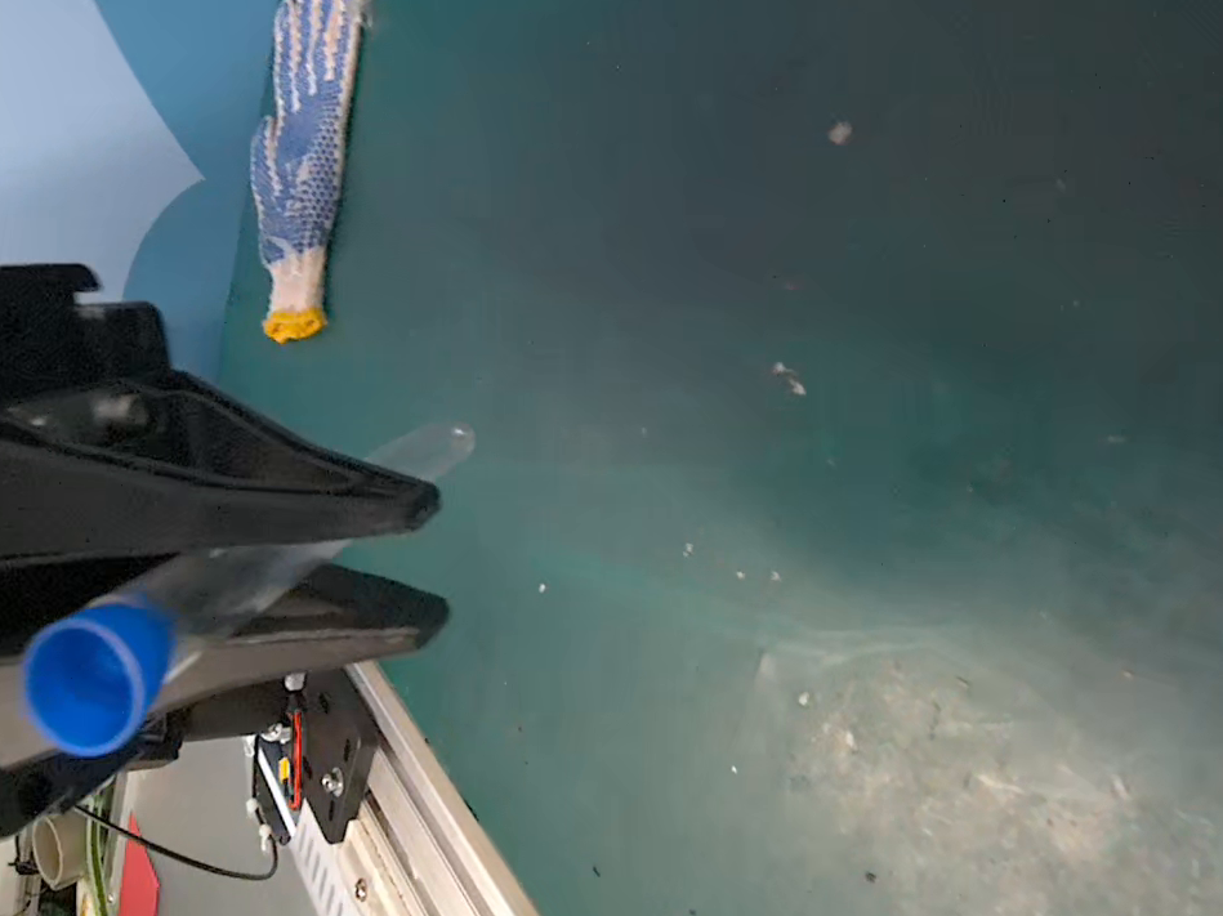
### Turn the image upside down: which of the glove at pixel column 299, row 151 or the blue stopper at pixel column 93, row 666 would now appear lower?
The glove.

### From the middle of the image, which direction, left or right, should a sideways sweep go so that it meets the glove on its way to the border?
Left.

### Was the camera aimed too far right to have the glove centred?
Yes.

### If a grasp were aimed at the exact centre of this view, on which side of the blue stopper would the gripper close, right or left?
Right.

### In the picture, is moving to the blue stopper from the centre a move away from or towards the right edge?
Away from.

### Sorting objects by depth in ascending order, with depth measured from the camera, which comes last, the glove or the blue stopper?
The glove.

